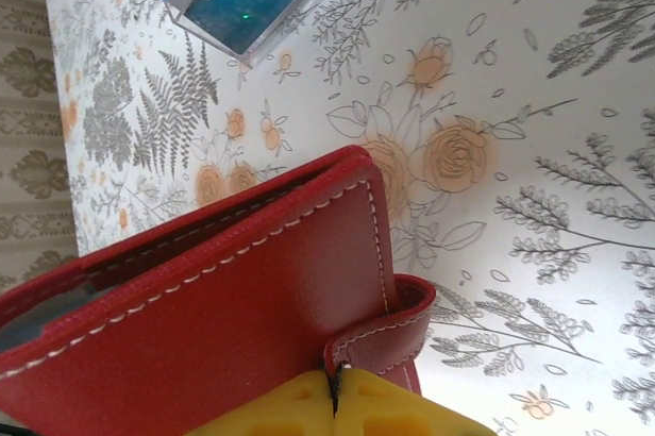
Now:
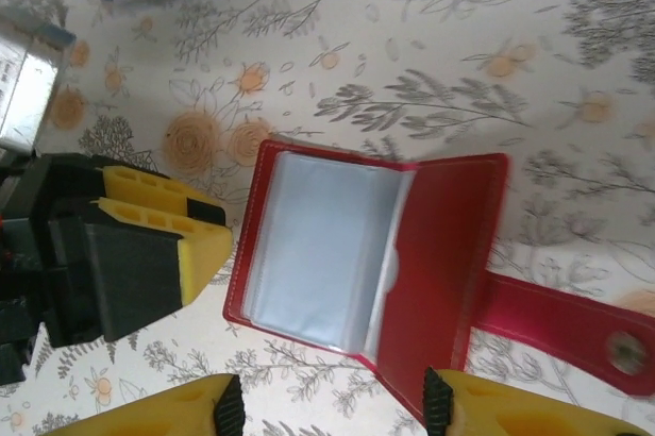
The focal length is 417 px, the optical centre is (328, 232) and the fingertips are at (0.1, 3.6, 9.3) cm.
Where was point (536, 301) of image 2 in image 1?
out of view
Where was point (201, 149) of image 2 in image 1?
[389, 187]
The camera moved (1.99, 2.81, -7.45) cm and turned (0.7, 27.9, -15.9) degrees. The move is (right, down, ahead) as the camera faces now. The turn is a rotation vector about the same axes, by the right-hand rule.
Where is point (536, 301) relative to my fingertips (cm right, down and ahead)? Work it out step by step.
Match in image 1: out of view, so can't triangulate
Depth: about 13.4 cm
Right of the camera = (x - centre x) * depth / focal length = (536 - 328) * 13.4 / 417 = 6.7 cm
Down from the camera = (y - centre y) * depth / focal length = (301 - 232) * 13.4 / 417 = 2.2 cm
From the fingertips = (right, down, depth) - fingertips = (6.7, 2.2, 13.4) - (0.1, 3.6, 9.3) = (6.6, -1.4, 4.1) cm
Between the fingers? no
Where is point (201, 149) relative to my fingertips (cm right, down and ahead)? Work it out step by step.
Match in image 1: (389, 187)
Lens distortion: small
Corrected for the turn = (389, 187) rotated by (-0.7, -27.9, 15.9) degrees = (193, 180)
Disparity in y = 180 - 149 = 31 px
Pixels from centre = 180 - 232 = -52 px
Depth = (focal length * move down - pixels from centre * move ahead) / disparity = (417 * 2.81 - (-52) * (-7.45)) / 31 = (1171.77 - 387.4) / 31 = 784.37 / 31 = 25.3 cm
Right of the camera = (x - centre x) * depth / focal length = (201 - 328) * 25.3 / 417 = -7.7 cm
Down from the camera = (y - centre y) * depth / focal length = (149 - 232) * 25.3 / 417 = -5.0 cm
From the fingertips = (right, down, depth) - fingertips = (-7.7, -5.0, 25.3) - (0.1, 3.6, 9.3) = (-7.8, -8.6, 16.0) cm
Between the fingers? no
